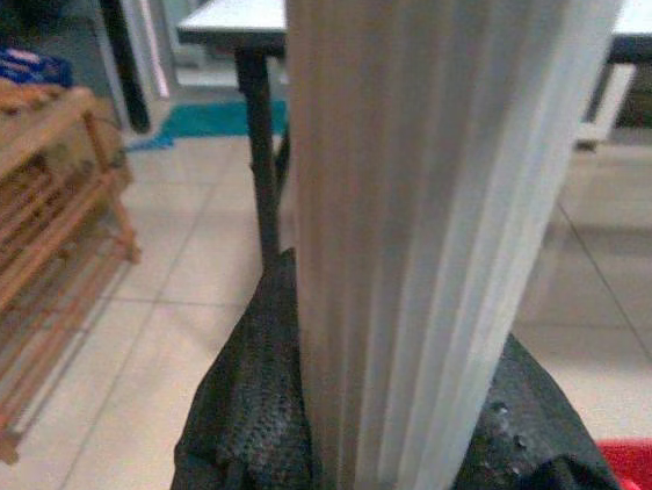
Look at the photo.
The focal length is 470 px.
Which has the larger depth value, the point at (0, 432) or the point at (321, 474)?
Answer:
point at (0, 432)
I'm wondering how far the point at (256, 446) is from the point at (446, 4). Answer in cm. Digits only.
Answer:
5.0
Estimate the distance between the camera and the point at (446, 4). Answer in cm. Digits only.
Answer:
4.0
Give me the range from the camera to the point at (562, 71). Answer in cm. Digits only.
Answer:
4.6
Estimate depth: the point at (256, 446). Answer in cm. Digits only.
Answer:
5.4
